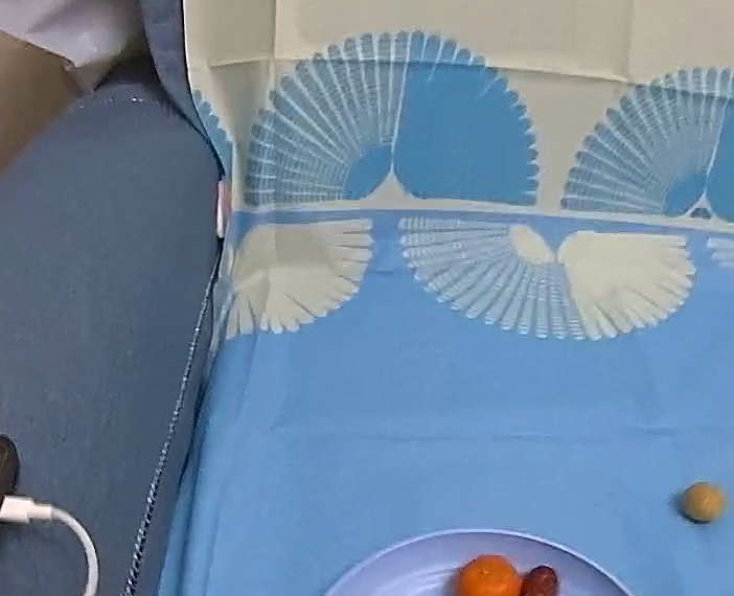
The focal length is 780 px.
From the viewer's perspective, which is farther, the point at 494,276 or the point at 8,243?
the point at 494,276

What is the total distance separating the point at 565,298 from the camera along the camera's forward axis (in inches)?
26.27

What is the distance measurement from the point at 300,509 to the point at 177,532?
8.2 centimetres

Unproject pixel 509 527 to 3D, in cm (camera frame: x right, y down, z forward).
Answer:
(9.0, 14.5, 47.2)

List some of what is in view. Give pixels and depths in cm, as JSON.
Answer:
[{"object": "blue fan-print cloth", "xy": [687, 418], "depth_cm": 54.3}]

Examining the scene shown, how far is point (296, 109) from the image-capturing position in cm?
67.8

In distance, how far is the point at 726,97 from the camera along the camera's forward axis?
2.222ft

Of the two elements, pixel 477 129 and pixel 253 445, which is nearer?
pixel 253 445

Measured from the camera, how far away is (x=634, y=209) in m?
0.725

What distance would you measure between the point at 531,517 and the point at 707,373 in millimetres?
214

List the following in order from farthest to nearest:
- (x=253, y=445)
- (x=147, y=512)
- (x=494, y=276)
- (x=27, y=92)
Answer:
(x=27, y=92), (x=494, y=276), (x=253, y=445), (x=147, y=512)

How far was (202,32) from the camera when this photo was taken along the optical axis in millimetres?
676

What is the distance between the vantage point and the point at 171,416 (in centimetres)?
51.2

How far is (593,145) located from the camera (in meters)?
0.702

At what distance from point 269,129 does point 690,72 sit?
390 millimetres

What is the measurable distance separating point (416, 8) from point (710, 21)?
10.70 inches

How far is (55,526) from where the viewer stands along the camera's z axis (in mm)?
318

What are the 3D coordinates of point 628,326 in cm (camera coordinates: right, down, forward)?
(22.0, 2.0, 63.3)
